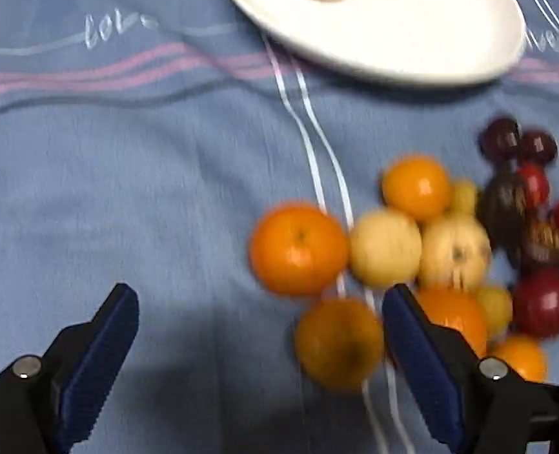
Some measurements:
**How much distance separates the camera from point (281, 313)? (in cm) Digits only.**
18.5

**How much distance separates the camera from point (352, 346)? (in cm) Digits only.**
15.4

**How much distance separates the camera from point (418, 126)? (in cm) Digits only.**
23.6

